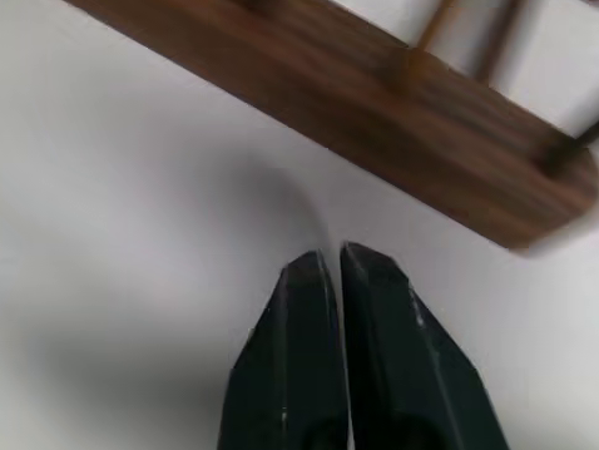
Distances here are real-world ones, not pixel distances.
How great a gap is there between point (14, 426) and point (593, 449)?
0.116 metres

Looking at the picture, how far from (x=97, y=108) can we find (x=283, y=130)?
0.044 metres

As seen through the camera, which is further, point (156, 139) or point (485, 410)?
point (156, 139)

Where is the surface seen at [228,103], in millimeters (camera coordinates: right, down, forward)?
(-17, -29, 120)

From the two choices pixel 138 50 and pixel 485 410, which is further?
pixel 138 50

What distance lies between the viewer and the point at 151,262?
4.04 inches

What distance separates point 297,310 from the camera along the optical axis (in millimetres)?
71

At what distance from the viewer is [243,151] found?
11.6 cm

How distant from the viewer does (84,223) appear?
0.103m

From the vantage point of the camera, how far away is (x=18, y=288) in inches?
3.76

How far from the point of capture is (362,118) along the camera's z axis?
0.110 metres

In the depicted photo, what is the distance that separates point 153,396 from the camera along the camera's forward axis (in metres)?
0.091

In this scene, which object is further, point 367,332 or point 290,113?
point 290,113

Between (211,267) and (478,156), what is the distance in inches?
2.42

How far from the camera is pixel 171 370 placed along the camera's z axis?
0.093 metres

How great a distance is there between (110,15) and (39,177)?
0.143 ft

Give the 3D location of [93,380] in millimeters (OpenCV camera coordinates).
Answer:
(-39, 29, 91)

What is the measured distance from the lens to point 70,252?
100 mm

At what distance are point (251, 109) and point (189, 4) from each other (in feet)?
0.088

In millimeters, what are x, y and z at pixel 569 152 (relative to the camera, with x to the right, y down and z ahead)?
(59, -16, 111)

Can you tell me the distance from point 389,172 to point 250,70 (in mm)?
40
